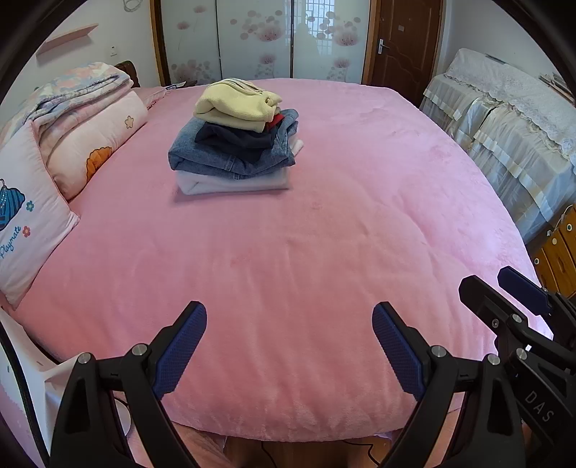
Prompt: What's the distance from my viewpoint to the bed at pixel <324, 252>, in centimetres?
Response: 35.9

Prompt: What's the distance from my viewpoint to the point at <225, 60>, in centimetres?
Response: 153.1

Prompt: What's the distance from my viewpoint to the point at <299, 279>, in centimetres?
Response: 33.0

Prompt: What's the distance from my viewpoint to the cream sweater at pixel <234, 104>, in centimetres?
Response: 33.4

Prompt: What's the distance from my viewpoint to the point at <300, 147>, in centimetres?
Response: 56.6

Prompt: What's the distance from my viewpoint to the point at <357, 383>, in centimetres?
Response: 23.5

